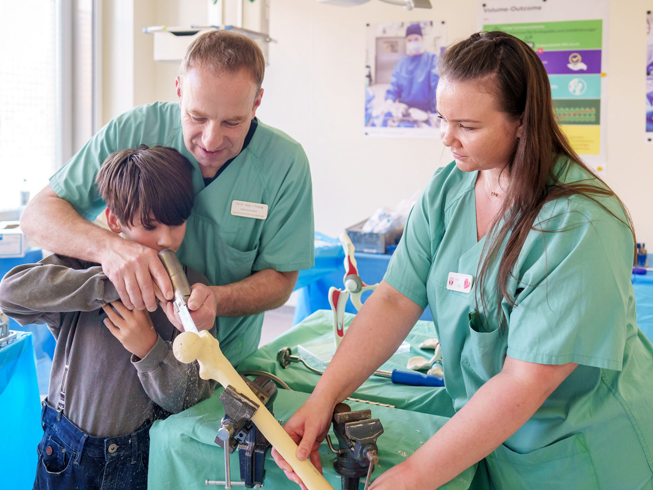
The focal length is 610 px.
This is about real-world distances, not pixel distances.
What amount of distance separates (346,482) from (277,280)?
0.62 m

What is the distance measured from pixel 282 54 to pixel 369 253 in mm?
2078

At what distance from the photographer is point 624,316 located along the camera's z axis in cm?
100

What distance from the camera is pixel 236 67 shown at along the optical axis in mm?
1324

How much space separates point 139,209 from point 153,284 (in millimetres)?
213

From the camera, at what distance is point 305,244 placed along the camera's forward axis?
5.15ft

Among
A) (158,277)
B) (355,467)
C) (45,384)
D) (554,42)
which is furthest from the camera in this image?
(554,42)

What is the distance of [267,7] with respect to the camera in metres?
3.24

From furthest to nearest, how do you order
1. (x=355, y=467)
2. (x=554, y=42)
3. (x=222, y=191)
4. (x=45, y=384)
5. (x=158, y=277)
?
(x=554, y=42), (x=45, y=384), (x=222, y=191), (x=158, y=277), (x=355, y=467)

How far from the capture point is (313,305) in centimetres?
338

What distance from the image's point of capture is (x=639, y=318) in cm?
300

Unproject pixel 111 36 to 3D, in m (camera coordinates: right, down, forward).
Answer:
(-1.56, -1.51, 4.37)

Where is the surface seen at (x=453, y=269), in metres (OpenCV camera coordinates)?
(0.26, 0.05, 1.25)

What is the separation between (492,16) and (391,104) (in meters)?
0.89

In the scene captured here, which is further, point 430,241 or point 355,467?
point 430,241

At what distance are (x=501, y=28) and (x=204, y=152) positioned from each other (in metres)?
3.38

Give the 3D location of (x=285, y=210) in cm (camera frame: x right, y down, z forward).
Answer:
(-10, -9, 156)

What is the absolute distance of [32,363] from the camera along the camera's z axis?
5.76 feet

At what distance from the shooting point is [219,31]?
138 centimetres

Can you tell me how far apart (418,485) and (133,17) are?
419 centimetres

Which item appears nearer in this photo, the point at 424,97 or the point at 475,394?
the point at 475,394

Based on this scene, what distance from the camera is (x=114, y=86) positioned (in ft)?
14.5
